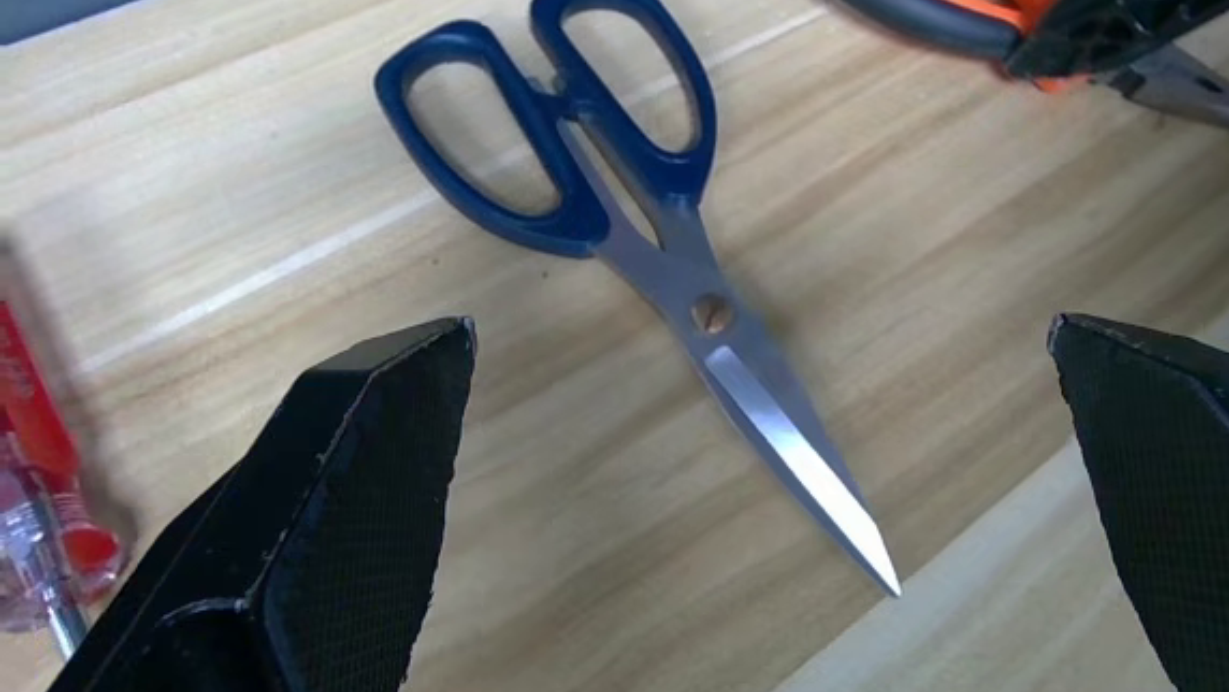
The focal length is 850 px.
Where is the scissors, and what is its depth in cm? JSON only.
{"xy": [675, 271], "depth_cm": 20.6}
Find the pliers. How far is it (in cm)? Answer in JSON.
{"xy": [918, 7], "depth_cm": 24.3}
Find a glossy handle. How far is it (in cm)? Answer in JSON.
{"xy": [574, 224], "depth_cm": 20.7}
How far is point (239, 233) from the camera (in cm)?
20.3
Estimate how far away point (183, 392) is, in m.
0.184
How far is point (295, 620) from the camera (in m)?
0.062
